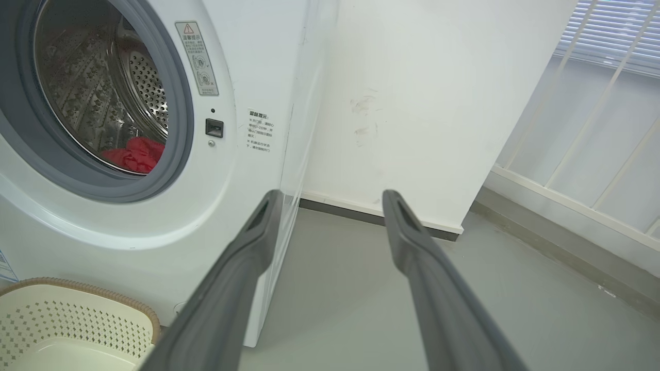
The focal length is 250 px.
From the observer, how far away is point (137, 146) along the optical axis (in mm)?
606

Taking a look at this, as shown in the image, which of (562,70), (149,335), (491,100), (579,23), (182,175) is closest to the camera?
(182,175)

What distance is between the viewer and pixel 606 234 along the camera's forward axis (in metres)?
1.15

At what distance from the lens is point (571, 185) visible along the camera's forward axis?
1260 millimetres

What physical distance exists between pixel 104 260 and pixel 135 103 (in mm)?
487

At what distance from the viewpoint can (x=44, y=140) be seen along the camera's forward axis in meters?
0.41

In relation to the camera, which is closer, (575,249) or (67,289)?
(67,289)

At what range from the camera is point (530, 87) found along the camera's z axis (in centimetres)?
80.6

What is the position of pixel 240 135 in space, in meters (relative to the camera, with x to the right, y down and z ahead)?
(-0.109, -0.060, 0.316)

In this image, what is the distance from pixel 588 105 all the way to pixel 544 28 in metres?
0.70

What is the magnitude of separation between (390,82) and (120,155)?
2.552 feet

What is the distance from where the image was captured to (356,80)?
0.84 metres

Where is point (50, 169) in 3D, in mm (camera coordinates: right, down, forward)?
(-447, -22, 389)

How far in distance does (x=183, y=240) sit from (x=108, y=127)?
456 millimetres

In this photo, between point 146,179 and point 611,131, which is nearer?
point 146,179

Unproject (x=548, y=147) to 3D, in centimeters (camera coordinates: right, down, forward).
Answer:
(114.2, -18.6, 127.6)

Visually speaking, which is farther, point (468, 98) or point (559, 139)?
point (559, 139)

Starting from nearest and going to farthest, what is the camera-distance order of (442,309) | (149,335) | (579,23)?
(442,309) < (149,335) < (579,23)

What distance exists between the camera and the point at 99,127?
59.8 cm

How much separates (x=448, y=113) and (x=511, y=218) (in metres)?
0.74

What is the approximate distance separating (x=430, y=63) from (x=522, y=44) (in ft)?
0.93

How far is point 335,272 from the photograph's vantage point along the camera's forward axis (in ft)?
2.57

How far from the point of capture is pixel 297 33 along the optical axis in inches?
10.32
